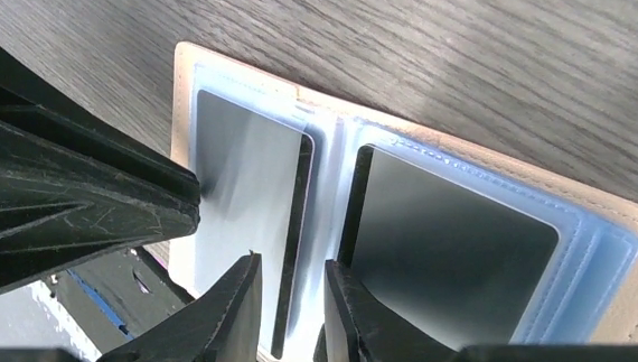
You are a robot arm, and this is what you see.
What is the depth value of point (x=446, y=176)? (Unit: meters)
0.122 meters
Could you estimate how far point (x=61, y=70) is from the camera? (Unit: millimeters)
228 millimeters
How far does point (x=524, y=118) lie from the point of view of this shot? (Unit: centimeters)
11.1 centimeters
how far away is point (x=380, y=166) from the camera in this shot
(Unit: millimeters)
132 millimeters
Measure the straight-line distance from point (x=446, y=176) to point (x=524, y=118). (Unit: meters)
0.022 meters
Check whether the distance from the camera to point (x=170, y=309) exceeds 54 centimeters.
no
